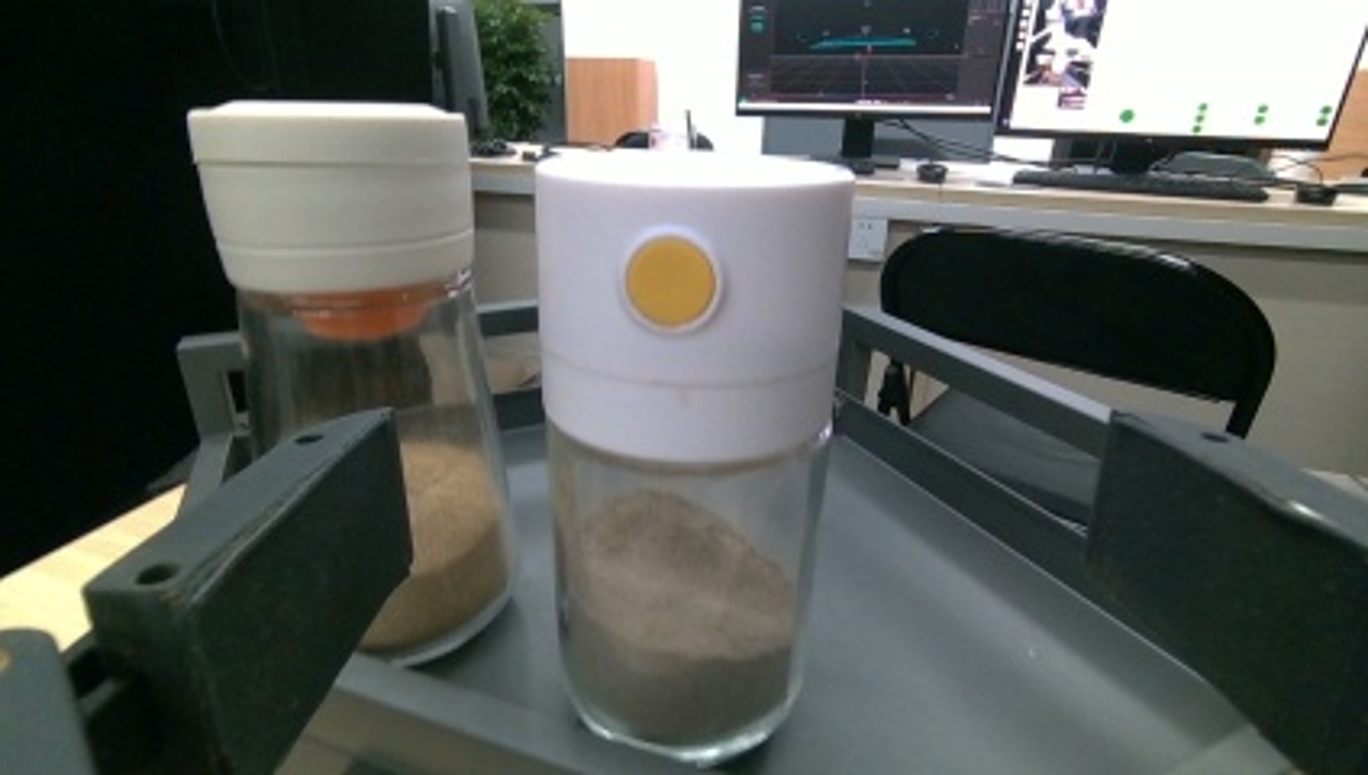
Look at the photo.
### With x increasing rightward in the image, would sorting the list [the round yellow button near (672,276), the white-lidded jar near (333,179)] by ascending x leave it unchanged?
no

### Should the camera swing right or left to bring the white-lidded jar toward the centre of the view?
left

